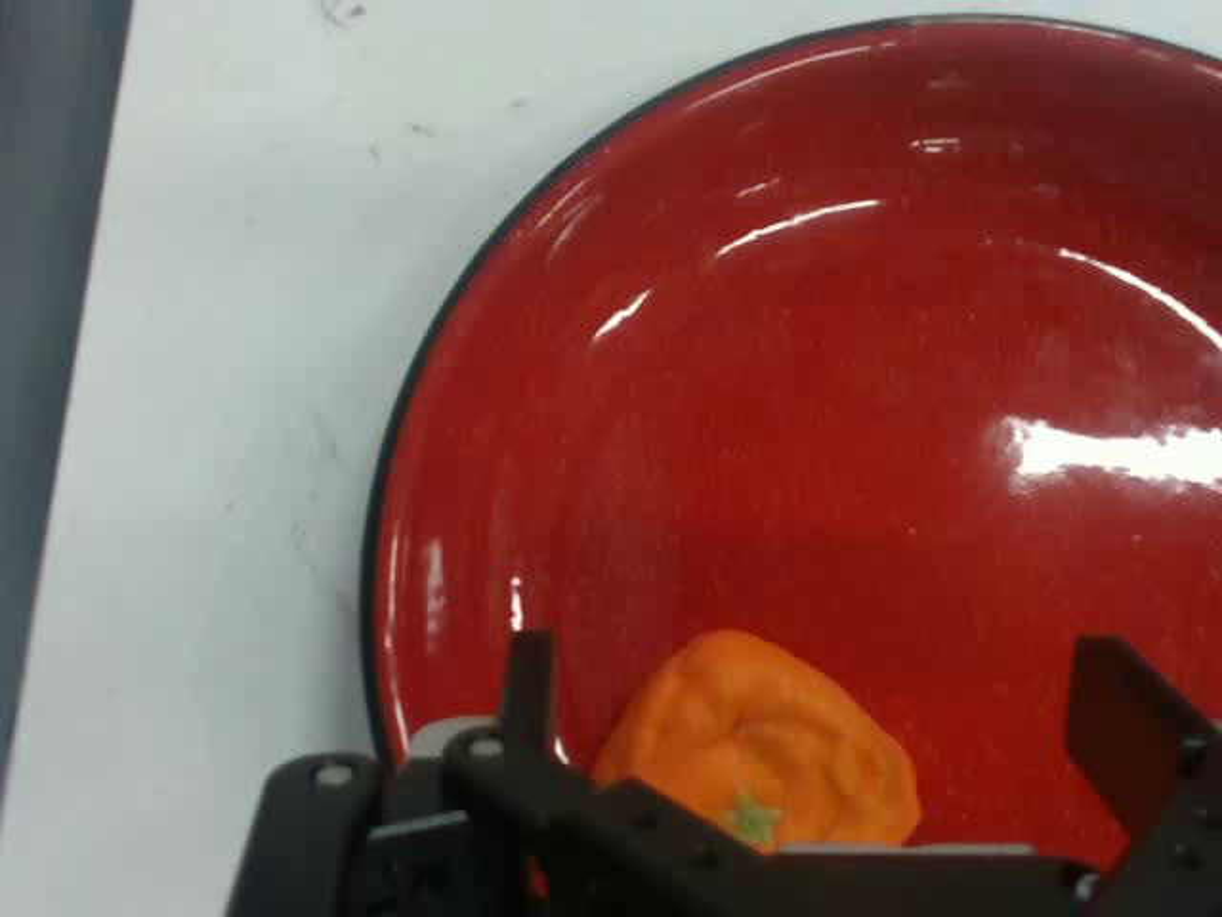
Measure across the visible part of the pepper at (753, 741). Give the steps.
Physical size ≈ 5.7 cm
Edges: (637, 691), (921, 814)
Size in pixels = √((921 − 637)² + (814 − 691)²) = 309 px
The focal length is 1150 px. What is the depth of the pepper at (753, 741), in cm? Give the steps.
Distance from the camera = focal length × physical size / size in pixels = 1150 × 5.7 / 309 = 21.2 cm
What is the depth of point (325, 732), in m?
0.26
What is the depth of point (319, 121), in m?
0.31
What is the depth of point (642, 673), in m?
0.26
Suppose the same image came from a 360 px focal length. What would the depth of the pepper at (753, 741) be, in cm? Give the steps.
Distance from the camera = focal length × physical size / size in pixels = 360 × 5.7 / 309 = 6.6 cm
